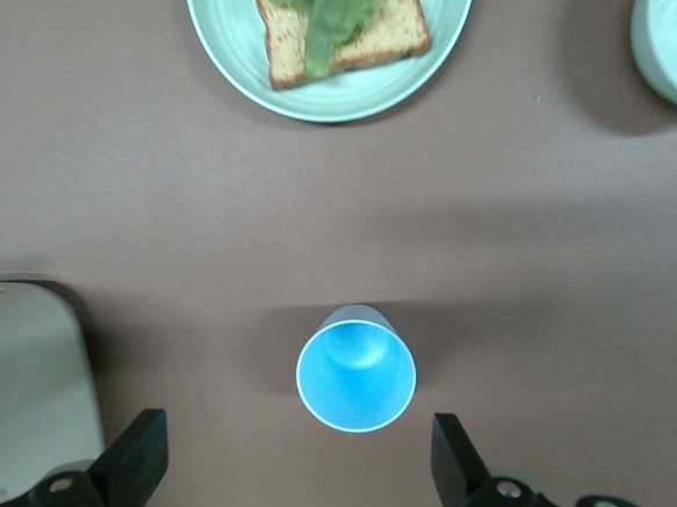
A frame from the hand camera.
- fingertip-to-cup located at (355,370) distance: 212 millimeters
